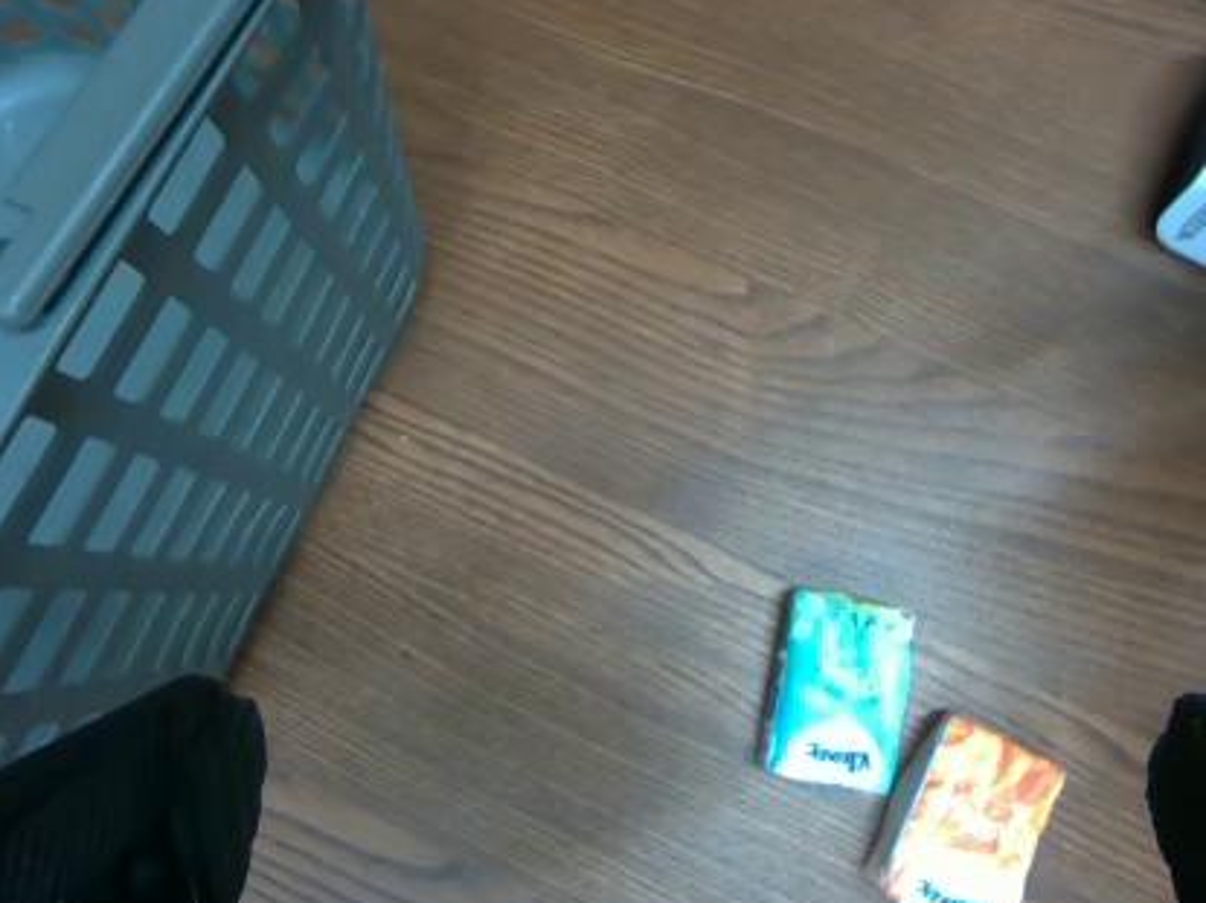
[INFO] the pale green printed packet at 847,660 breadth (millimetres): 53
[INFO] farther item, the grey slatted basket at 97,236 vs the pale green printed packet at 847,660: pale green printed packet
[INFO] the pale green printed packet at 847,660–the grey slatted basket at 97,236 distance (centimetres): 31
